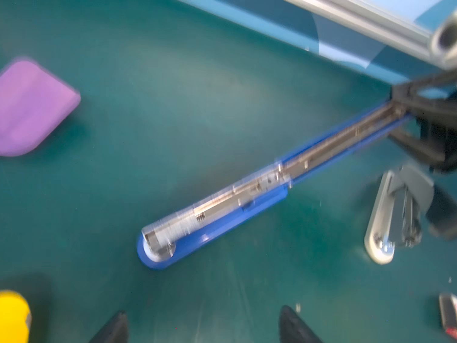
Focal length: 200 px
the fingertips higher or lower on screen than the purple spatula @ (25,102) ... lower
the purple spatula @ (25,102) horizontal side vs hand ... left
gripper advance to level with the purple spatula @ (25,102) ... 145 millimetres
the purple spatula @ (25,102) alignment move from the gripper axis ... left by 160 millimetres / up by 78 millimetres
